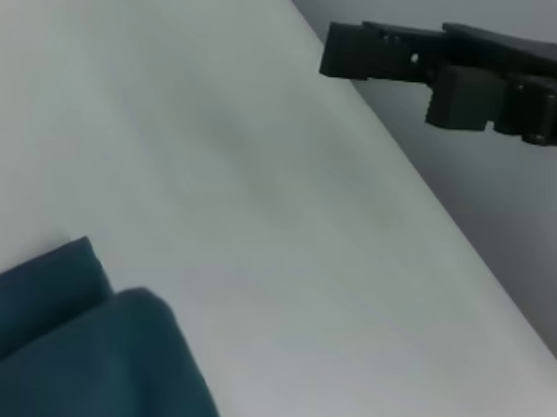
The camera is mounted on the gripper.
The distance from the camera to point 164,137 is 53.1 centimeters.
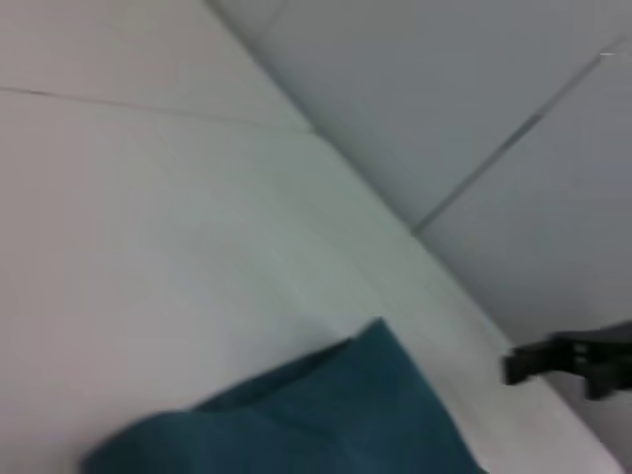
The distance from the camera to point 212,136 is 61.5 centimeters.
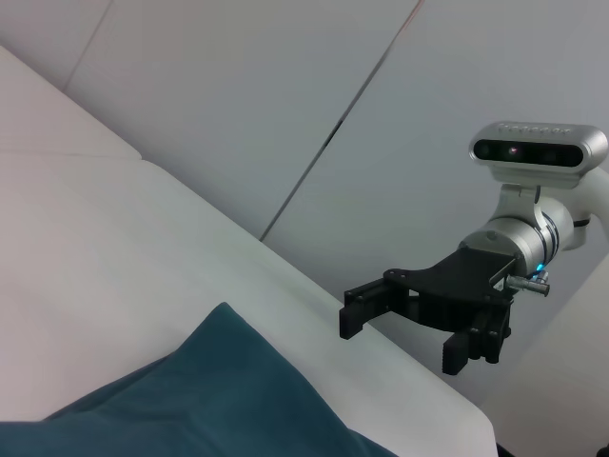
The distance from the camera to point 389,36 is 78.1 centimeters.
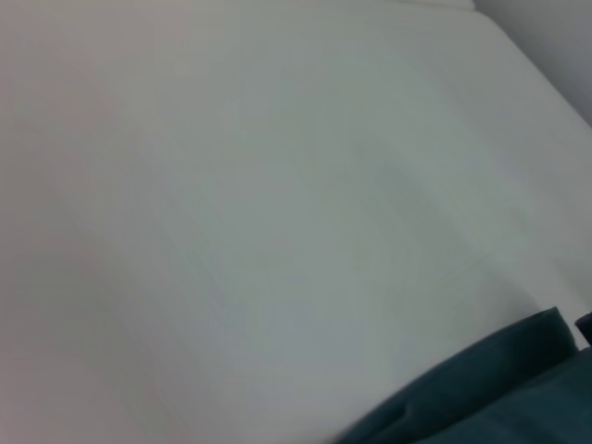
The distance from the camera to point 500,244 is 42.8 centimeters.
